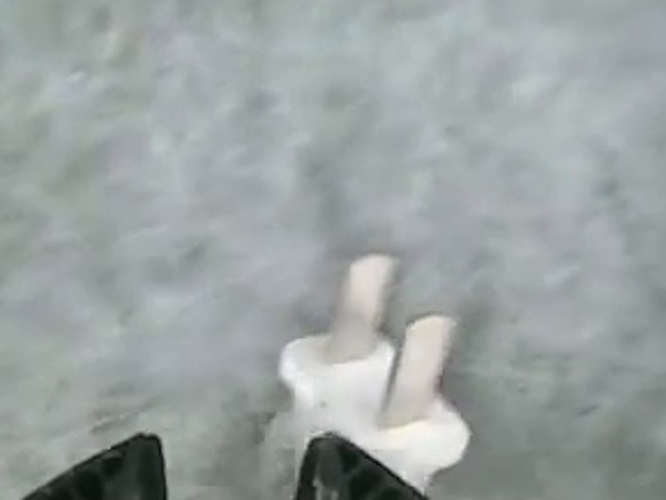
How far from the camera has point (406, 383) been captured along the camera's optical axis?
142 mm

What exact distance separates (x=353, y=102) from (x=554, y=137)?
2.4 cm

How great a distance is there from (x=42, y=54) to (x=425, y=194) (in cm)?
5.0

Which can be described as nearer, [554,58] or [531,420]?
[554,58]

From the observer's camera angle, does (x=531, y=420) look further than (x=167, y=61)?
Yes

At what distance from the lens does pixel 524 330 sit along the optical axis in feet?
0.458

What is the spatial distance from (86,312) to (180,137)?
2.8 cm

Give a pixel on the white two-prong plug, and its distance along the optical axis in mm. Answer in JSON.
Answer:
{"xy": [376, 383], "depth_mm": 142}

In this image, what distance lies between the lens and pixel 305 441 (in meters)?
0.146

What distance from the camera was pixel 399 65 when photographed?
12.4 cm

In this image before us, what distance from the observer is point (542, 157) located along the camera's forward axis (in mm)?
129

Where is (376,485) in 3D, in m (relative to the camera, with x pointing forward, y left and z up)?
(0.118, -0.005, -0.027)

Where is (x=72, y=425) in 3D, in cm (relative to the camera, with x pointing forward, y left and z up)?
(14.5, 3.7, -2.5)

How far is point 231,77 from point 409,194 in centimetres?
2.6

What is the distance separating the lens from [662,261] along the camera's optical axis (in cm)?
13.6

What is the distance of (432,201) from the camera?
132 millimetres

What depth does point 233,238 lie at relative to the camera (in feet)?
0.437
